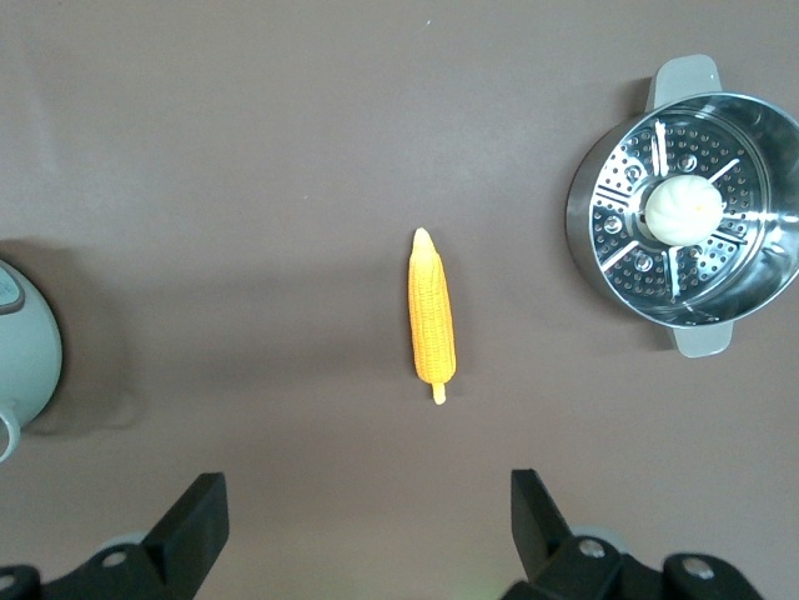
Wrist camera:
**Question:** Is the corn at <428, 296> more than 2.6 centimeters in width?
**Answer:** Yes

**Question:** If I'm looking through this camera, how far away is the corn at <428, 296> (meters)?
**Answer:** Around 0.55 meters.

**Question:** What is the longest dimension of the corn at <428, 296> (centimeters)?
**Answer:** It measures roughly 22 centimeters.

